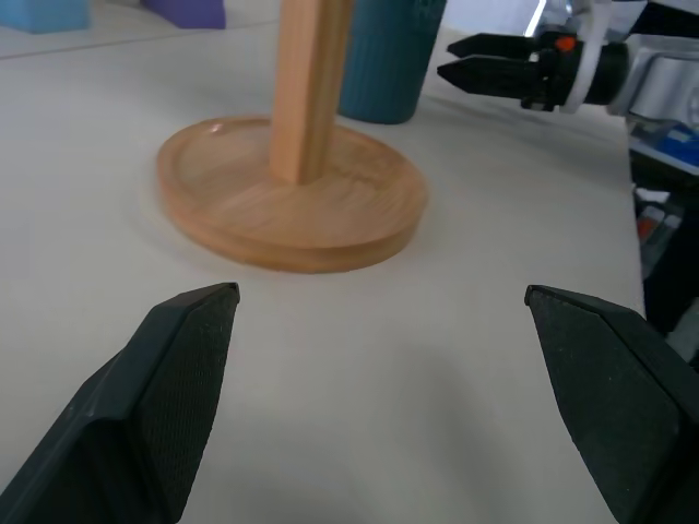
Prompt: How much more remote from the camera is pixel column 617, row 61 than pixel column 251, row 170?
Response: 11.1cm

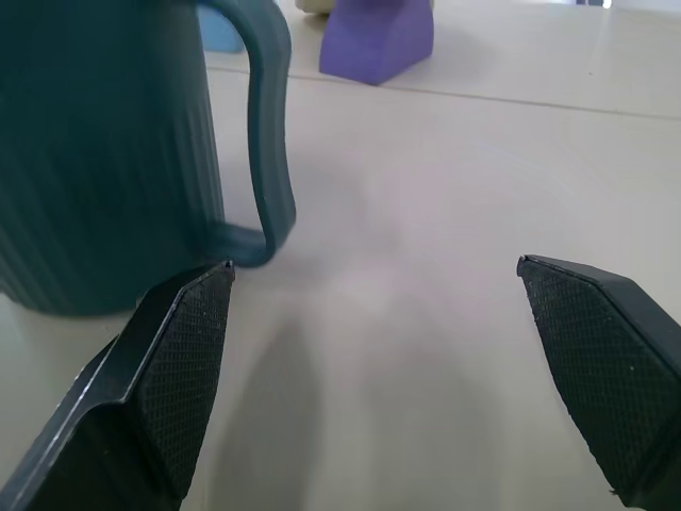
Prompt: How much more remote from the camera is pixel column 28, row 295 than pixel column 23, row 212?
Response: 2.1cm

